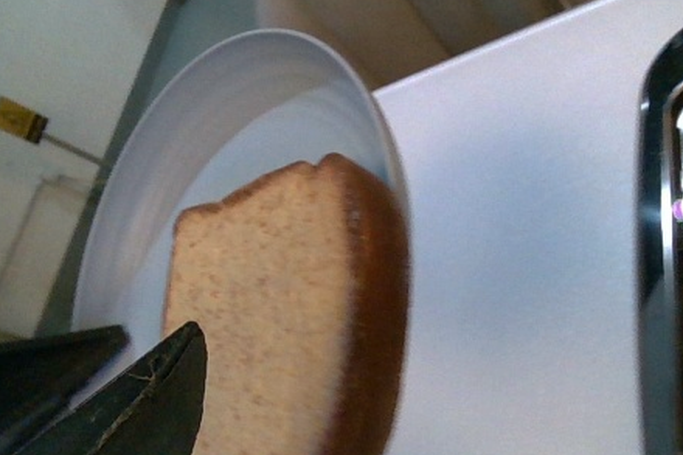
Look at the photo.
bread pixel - 286,345
